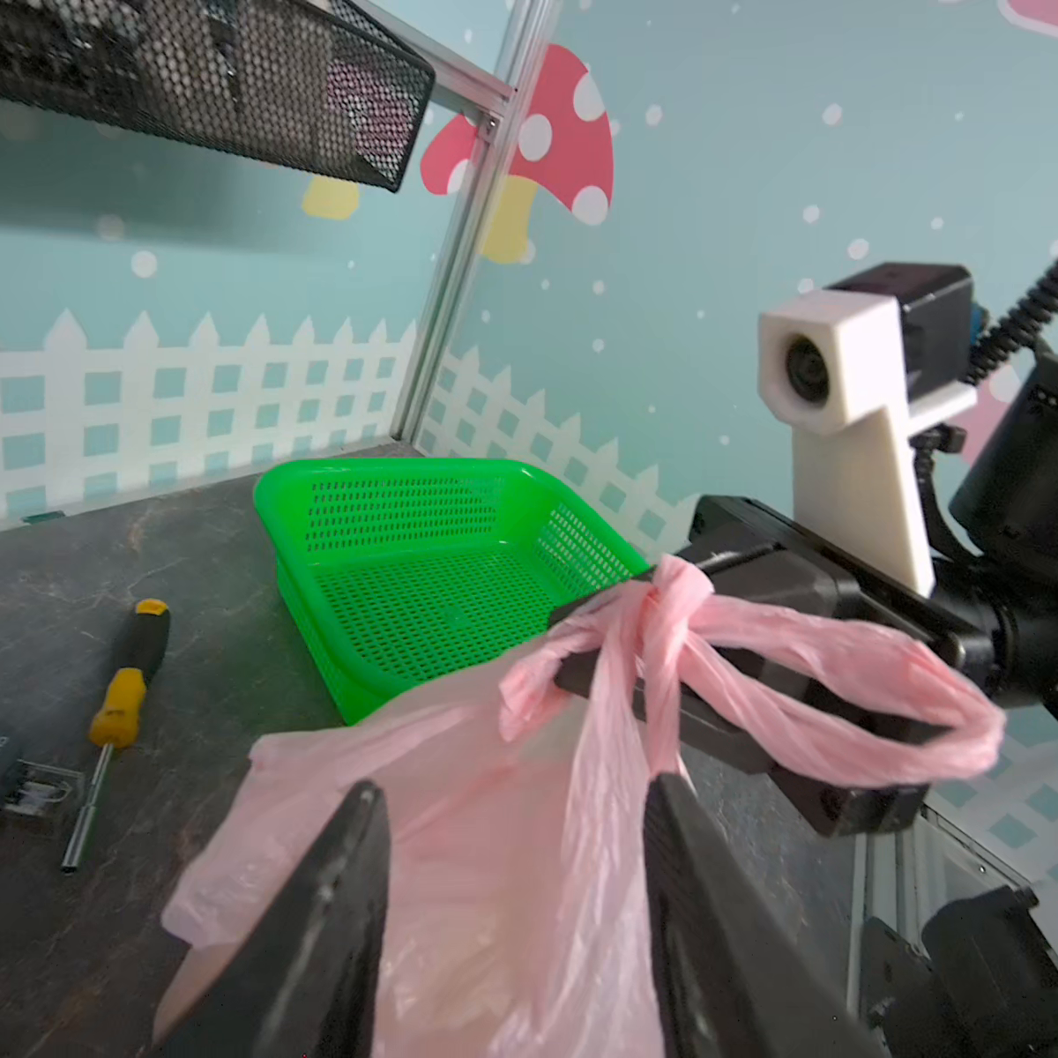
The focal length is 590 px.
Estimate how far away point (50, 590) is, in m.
0.456
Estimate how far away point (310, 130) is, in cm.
37.8
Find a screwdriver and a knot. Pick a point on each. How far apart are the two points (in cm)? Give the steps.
Screwdriver: pixel (129, 678), depth ≈ 39.7 cm
Knot: pixel (669, 586), depth ≈ 16.2 cm
Offset in the image plane ≈ 31.2 cm
Depth offset = 39.7 − 16.2 = 23.5 cm
Distance = √(offset in the image plane² + depth offset²) = √(31.2² + 23.5²) = 39.1 cm
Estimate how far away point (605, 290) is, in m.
0.731
